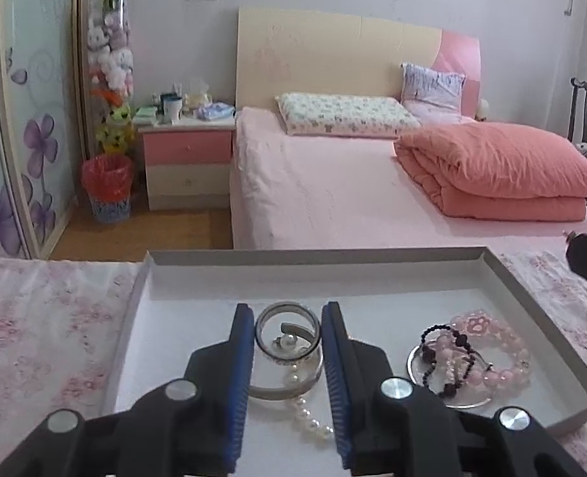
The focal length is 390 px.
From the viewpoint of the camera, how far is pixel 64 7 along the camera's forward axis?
1456 millimetres

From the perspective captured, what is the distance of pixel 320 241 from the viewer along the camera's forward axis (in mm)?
1010

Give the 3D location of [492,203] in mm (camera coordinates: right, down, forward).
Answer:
(635, -105, 1136)

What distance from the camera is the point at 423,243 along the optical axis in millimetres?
1038

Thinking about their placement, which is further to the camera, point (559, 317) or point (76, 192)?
point (76, 192)

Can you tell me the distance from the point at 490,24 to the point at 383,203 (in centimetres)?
181.8

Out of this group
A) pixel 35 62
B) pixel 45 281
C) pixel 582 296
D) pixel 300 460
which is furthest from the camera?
pixel 35 62

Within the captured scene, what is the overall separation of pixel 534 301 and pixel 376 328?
14.5cm

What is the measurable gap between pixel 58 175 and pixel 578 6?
368.0cm

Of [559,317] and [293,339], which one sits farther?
[559,317]

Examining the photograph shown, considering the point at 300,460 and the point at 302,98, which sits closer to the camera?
the point at 300,460

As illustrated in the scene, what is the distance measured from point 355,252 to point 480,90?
8.116 ft

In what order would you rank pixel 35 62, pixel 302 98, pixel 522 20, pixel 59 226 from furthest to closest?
pixel 522 20 → pixel 302 98 → pixel 59 226 → pixel 35 62

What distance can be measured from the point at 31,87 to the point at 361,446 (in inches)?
69.63

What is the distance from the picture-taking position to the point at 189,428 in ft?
0.229

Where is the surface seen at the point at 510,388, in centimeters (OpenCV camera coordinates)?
(16.5, 11.6, 25.1)

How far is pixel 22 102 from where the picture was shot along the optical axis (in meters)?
1.213

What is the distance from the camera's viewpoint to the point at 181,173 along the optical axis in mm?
1860

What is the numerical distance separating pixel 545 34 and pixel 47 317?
3.130m

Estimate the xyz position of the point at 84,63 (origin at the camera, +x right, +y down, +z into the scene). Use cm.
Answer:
(-110.9, -91.7, 171.4)

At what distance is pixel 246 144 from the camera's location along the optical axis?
1606 mm

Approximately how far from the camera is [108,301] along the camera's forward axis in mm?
307

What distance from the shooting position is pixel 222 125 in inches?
69.87
